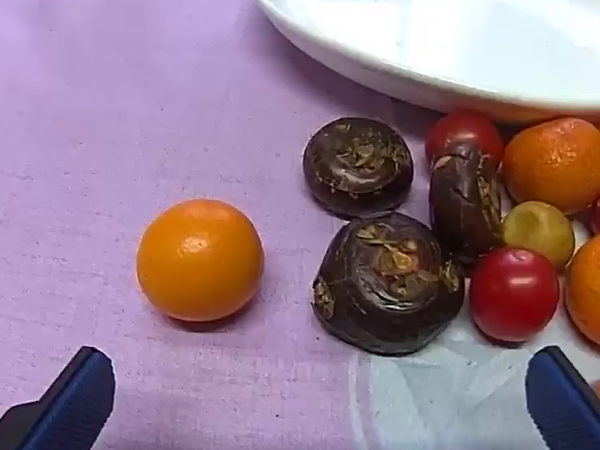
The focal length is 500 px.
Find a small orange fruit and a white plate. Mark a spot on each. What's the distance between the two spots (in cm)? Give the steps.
Small orange fruit: at (200, 252), depth ≈ 13.9 cm
White plate: at (445, 16), depth ≈ 28.7 cm
Offset in the image plane ≈ 17.4 cm
Depth offset = 28.7 - 13.9 = 14.8 cm
Distance = √(offset in the image plane² + depth offset²) = √(17.4² + 14.8²) = 22.8 cm
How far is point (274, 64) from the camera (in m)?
0.250
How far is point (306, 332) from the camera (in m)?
0.157
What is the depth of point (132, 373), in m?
0.143
